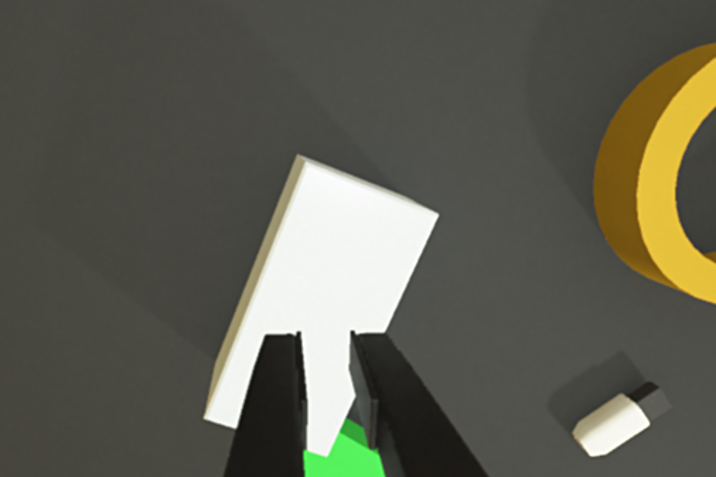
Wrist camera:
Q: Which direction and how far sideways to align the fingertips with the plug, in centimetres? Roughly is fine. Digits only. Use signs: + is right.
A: 15
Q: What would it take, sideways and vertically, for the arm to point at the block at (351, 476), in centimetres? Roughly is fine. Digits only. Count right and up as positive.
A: (2, -11)
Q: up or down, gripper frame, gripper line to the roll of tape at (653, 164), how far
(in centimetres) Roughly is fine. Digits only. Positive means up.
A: 3
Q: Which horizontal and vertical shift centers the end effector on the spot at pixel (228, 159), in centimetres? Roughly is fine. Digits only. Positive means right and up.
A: (-3, 3)
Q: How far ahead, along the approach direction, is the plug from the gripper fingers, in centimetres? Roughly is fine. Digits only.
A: 8
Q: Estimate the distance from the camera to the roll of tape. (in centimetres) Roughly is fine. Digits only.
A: 17
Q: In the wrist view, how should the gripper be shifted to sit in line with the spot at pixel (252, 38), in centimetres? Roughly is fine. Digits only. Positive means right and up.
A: (-2, 8)
